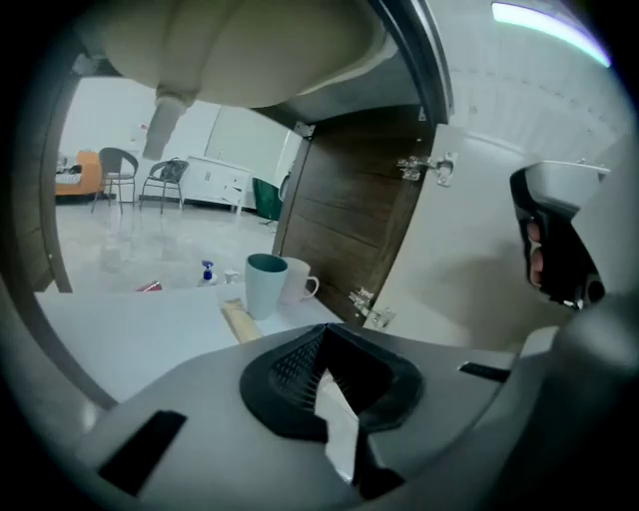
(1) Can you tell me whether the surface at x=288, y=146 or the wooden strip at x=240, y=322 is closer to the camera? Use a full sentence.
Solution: Between the wooden strip at x=240, y=322 and the surface at x=288, y=146, the nearer to the camera turns out to be the wooden strip at x=240, y=322.
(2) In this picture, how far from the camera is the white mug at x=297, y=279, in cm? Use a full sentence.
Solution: Looking through the camera, the white mug at x=297, y=279 is about 32.8 cm away.
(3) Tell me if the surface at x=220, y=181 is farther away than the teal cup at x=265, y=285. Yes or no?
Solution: yes
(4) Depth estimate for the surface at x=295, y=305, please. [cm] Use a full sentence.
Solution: The camera is separated from the surface at x=295, y=305 by 35.2 cm.
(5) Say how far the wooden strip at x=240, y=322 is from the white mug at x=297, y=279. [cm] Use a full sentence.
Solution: The 3D distance between the wooden strip at x=240, y=322 and the white mug at x=297, y=279 comes to 14.5 cm.
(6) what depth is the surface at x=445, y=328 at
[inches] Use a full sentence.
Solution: Seen from the camera, the surface at x=445, y=328 lies at a depth of 7.2 in.
